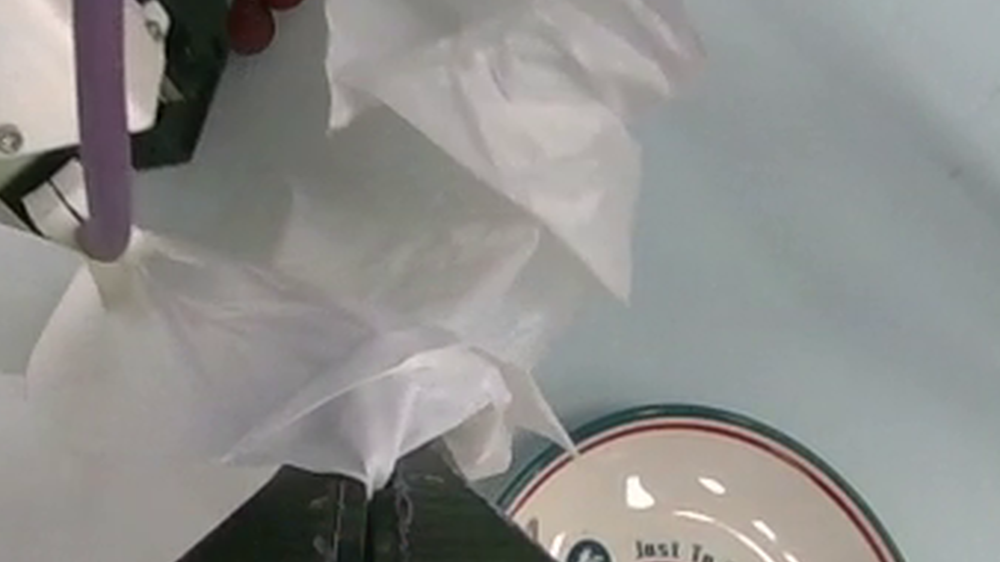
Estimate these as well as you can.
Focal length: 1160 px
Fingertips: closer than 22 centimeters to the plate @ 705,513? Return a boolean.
False
